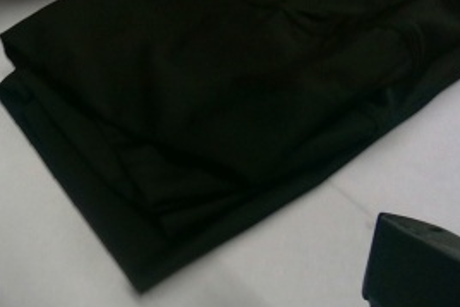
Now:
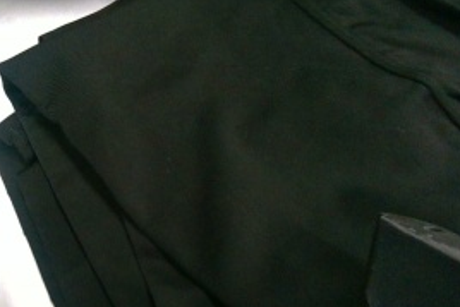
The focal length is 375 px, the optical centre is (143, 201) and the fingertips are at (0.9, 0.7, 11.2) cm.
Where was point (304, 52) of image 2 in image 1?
[204, 4]
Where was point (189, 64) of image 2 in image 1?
[128, 22]
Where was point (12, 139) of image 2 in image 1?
[14, 87]
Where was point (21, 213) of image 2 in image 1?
[28, 134]
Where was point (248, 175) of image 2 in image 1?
[174, 79]
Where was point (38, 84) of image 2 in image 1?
[28, 43]
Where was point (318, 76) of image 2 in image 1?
[214, 16]
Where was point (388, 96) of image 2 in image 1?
[259, 20]
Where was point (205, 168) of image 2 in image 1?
[145, 80]
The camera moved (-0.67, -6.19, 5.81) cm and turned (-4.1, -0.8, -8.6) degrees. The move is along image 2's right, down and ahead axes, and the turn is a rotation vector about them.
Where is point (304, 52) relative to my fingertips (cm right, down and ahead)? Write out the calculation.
Match in image 1: (204, 4)
Lens distortion: small
Without the rotation = (204, 4) rotated by (4.1, 0.8, 8.6) degrees = (244, -20)
Disparity in y = -20 − 52 = -72 px
Pixels from centre = -20 − 201 = -221 px
Depth = (focal length × move down − pixels from centre × move ahead) ÷ disparity = (375 × (-6.19) − (-221) × 5.81) ÷ (-72) = (-2321.25 − (-1284.01)) ÷ (-72) = -1037.24 ÷ (-72) = 14.4 cm
Right of the camera = (x − centre x) × depth ÷ focal length = (304 − 143) × 14.4 ÷ 375 = 6.2 cm
Down from the camera = (y − centre y) × depth ÷ focal length = (52 − 201) × 14.4 ÷ 375 = -5.7 cm
Offset = (right, down, depth) − fingertips = (6.2, -5.7, 14.4) − (0.9, 0.7, 11.2) = (5.3, -6.4, 3.2) cm
Between the fingers? no
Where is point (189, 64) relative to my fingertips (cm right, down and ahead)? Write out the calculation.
Match in image 1: (128, 22)
Lens distortion: small
Without the rotation = (128, 22) rotated by (4.1, 0.8, 8.6) degrees = (163, -12)
Disparity in y = -12 − 64 = -76 px
Pixels from centre = -12 − 201 = -213 px
Depth = (focal length × move down − pixels from centre × move ahead) ÷ disparity = (375 × (-6.19) − (-213) × 5.81) ÷ (-76) = (-2321.25 − (-1237.53)) ÷ (-76) = -1083.72 ÷ (-76) = 14.3 cm
Right of the camera = (x − centre x) × depth ÷ focal length = (189 − 143) × 14.3 ÷ 375 = 1.8 cm
Down from the camera = (y − centre y) × depth ÷ focal length = (64 − 201) × 14.3 ÷ 375 = -5.2 cm
Offset = (right, down, depth) − fingertips = (1.8, -5.2, 14.3) − (0.9, 0.7, 11.2) = (0.9, -5.9, 3.1) cm
Between the fingers? no
